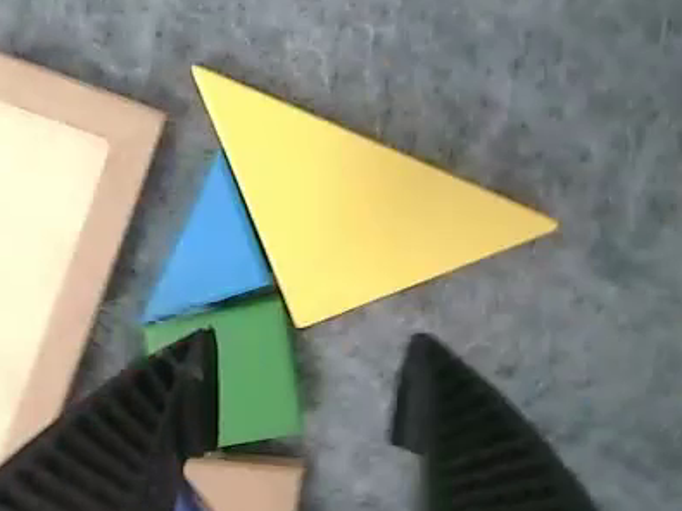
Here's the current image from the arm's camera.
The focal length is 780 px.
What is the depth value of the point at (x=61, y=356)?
The point at (x=61, y=356) sits 184 mm from the camera.
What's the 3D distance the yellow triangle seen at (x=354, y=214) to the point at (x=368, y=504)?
The vector from the yellow triangle seen at (x=354, y=214) to the point at (x=368, y=504) has a length of 81 mm.
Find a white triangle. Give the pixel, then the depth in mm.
I can't answer that: there isn't a white triangle in the photo.
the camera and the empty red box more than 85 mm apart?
No empty red box in view, so I can't say.
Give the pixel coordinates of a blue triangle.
(x=213, y=264)
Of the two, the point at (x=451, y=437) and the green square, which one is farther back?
Of the point at (x=451, y=437) and the green square, the one sitting further away is the green square.
